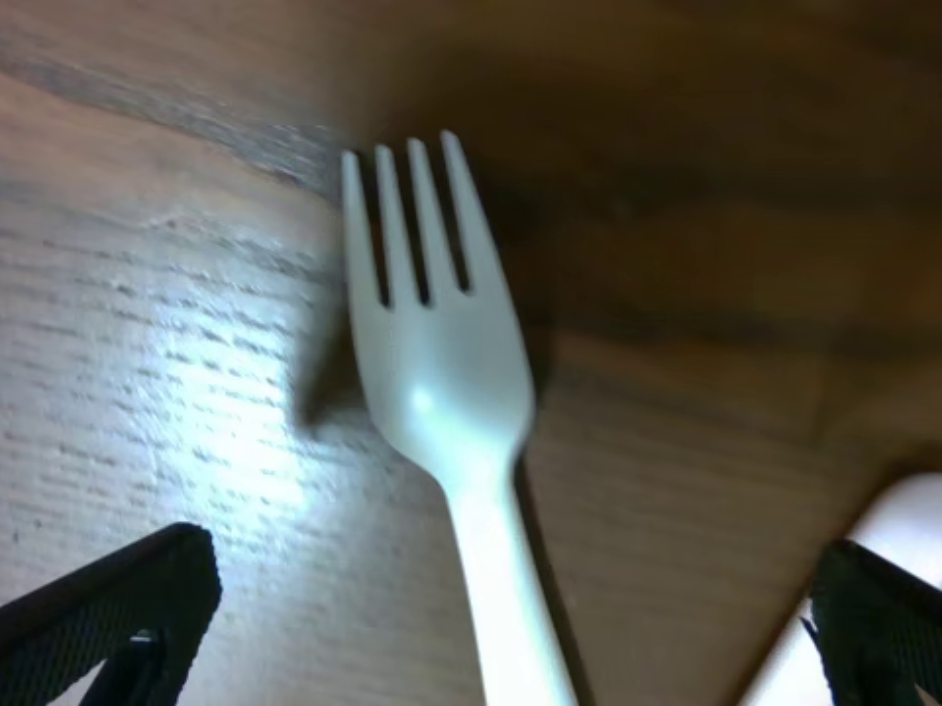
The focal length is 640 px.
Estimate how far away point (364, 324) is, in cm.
10.2
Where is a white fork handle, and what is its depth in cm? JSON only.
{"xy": [521, 654], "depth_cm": 12.6}
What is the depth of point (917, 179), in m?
0.100
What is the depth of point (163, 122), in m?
0.096
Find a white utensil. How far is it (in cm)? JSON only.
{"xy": [927, 526], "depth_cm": 11.8}
